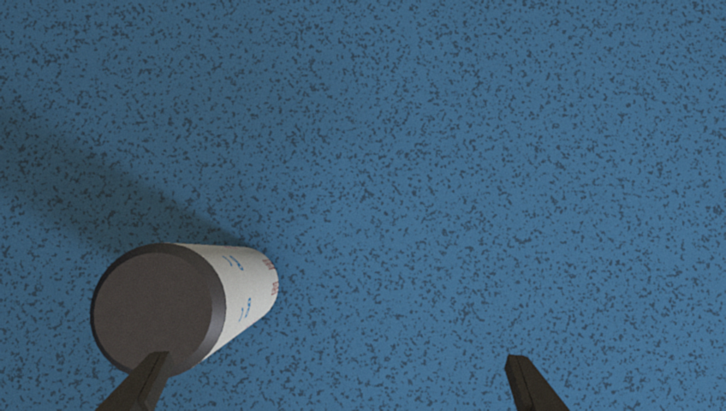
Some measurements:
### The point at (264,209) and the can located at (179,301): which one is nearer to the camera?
the can located at (179,301)

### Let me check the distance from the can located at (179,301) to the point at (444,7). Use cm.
28.3 cm

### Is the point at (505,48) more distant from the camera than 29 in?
no

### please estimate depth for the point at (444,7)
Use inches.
12.7 in

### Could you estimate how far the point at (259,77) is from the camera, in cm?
31.2 cm

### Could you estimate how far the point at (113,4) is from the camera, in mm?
315 mm

